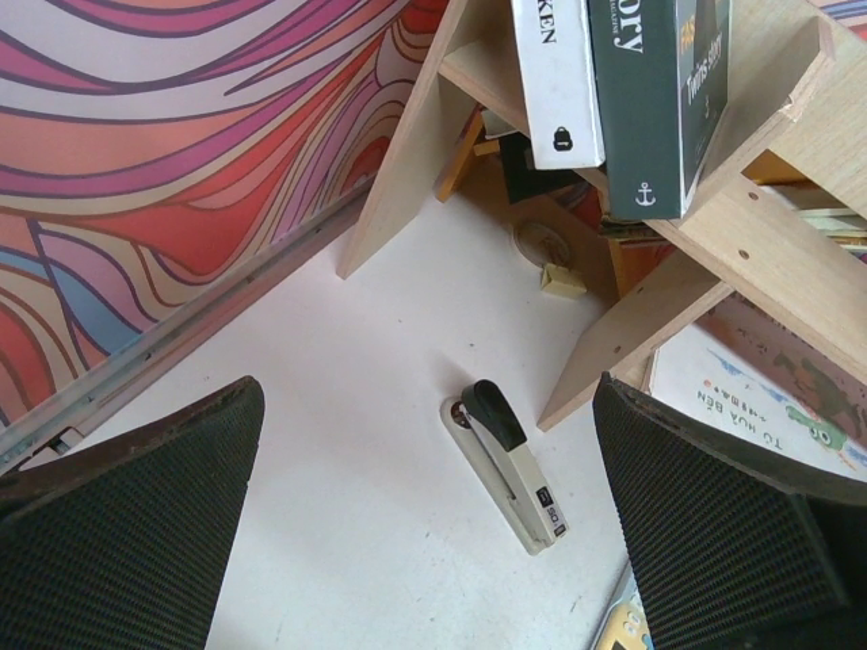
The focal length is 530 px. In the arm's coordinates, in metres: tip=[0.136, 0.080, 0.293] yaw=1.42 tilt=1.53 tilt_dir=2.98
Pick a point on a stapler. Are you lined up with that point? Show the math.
Stapler: pixel (480, 420)
Where the gripper would land if lowered straight down: (267, 588)
Offset right in the image ≈ 0.146 m
Offset up in the image ≈ 0.135 m
Image right, in the arm's axes = (cos(yaw), sin(yaw)) = (cos(1.42), sin(1.42)) = (0.150, 0.989)
Image up, in the arm's axes = (-sin(yaw), cos(yaw)) = (-0.989, 0.150)
Move = offset right × image right + offset up × image up = 0.146 × (0.150, 0.989) + 0.135 × (-0.989, 0.150) = (-0.112, 0.165) m
Goal = tip + move = (0.136, 0.080) + (-0.112, 0.165) = (0.024, 0.245) m
Length of the move = √((-0.112)² + 0.165²) = 0.199 m
Lined up (within 0.02 m)? 0.199 ≥ 0.02, so no
